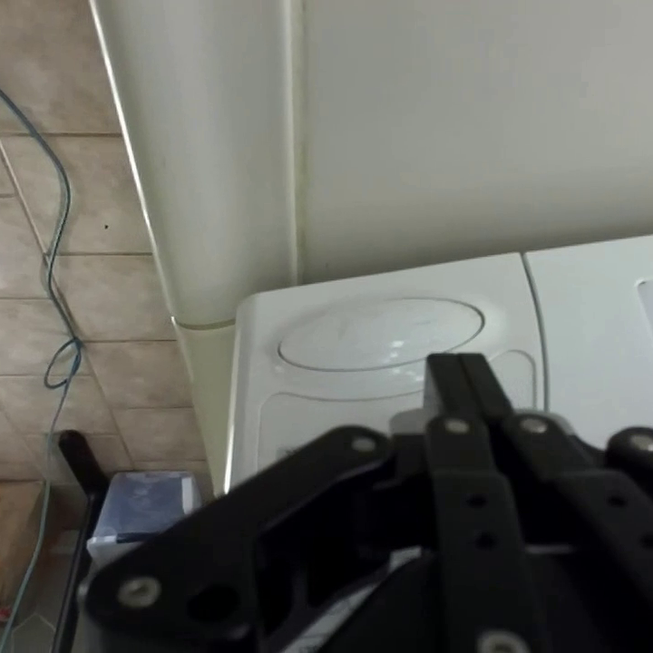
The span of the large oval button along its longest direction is 0.064 meters.
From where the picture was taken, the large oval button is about 0.206 meters away.
